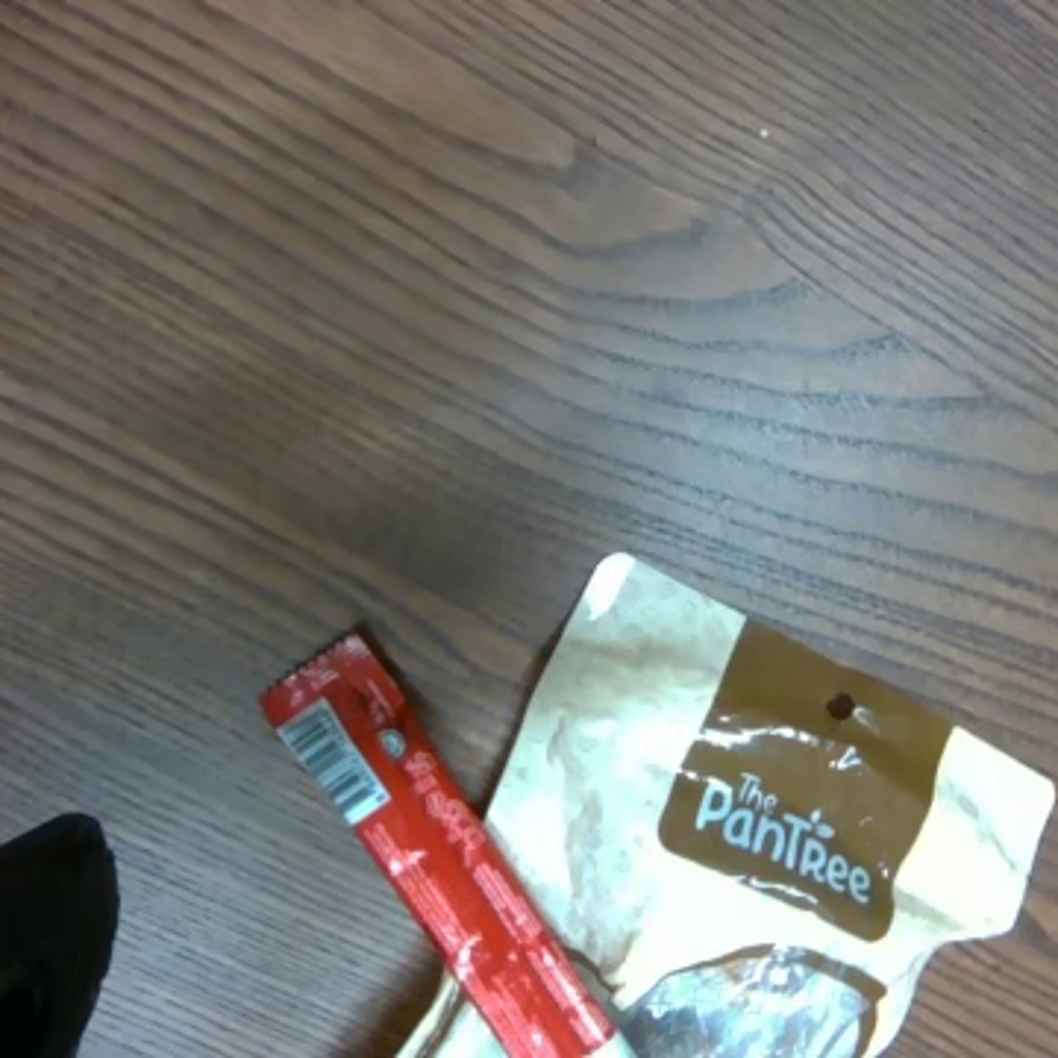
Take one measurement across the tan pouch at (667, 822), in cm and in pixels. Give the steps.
True span ≈ 12.8 cm
Edge pixels: (515, 747), (931, 954)
Span in the image = √((931 − 515)² + (954 − 747)²) = 465 px
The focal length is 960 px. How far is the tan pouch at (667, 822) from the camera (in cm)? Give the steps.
Depth = focal length × true span ÷ span in the image = 960 × 12.8 ÷ 465 = 26.4 cm
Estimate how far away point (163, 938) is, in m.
0.263
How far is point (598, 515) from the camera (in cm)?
26.1
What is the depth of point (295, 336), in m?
0.246
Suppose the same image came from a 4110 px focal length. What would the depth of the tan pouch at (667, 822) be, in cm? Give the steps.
Depth = focal length × true span ÷ span in the image = 4110 × 12.8 ÷ 465 = 113.1 cm
